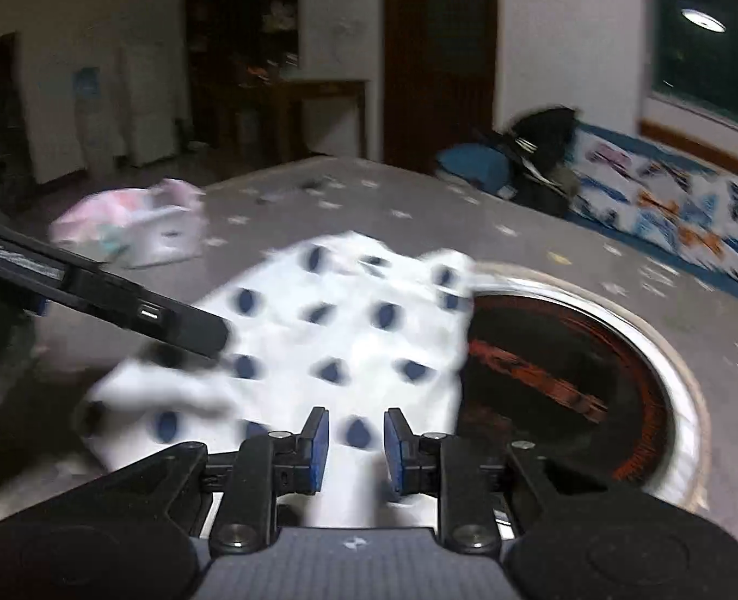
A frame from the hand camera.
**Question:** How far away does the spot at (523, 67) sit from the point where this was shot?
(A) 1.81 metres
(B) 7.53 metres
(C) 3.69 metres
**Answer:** A

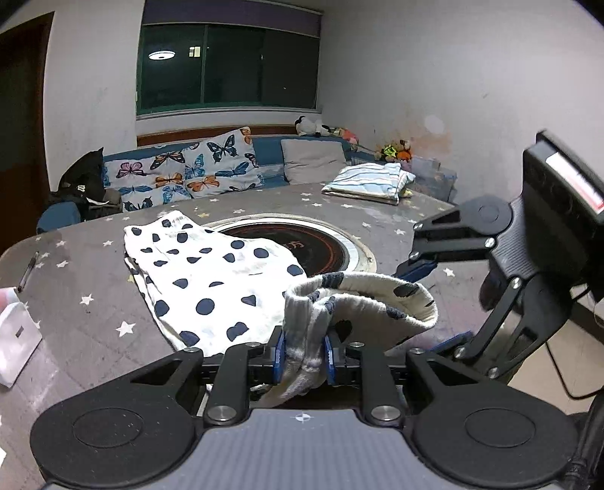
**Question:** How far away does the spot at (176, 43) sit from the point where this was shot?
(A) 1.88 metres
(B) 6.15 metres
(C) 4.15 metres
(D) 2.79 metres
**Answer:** A

